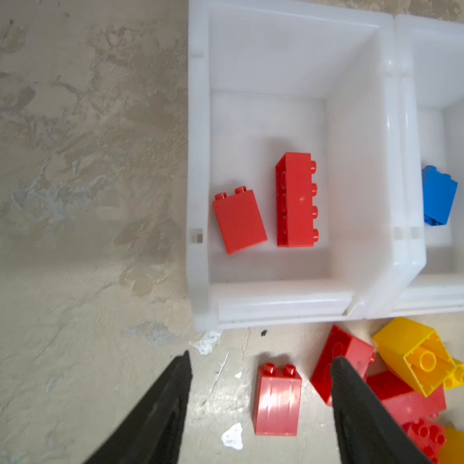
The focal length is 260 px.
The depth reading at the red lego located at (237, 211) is 0.19 metres.
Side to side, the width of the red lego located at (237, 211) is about 0.03 metres.
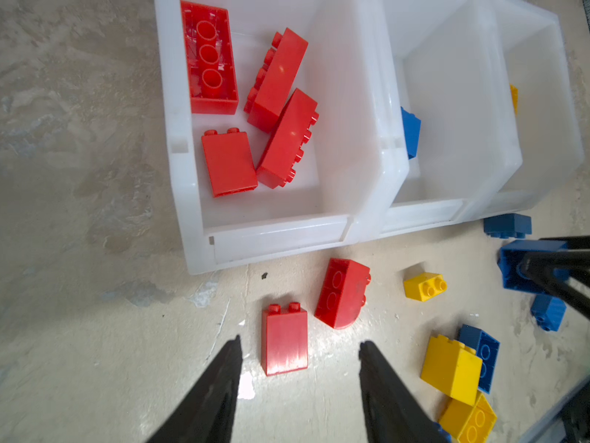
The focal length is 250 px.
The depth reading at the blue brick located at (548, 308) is 0.30 metres.
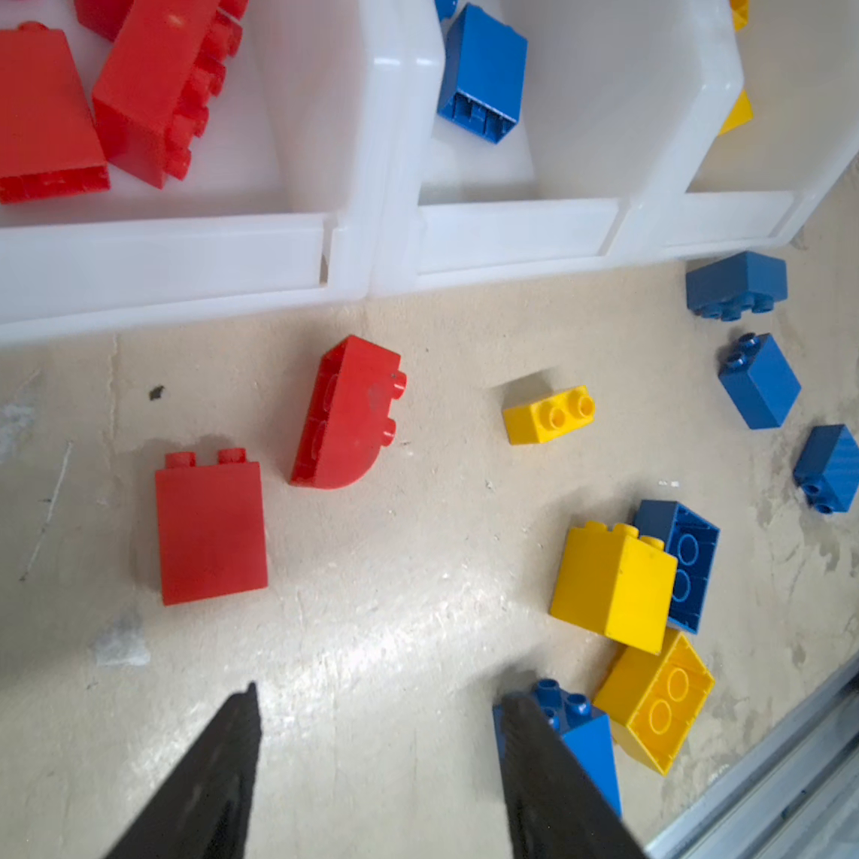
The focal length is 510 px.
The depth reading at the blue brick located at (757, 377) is 0.27 metres.
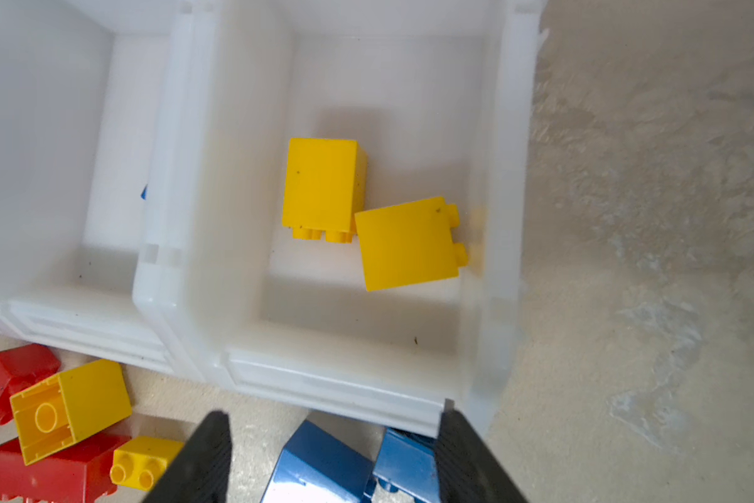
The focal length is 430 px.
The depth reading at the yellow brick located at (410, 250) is 0.18 metres.
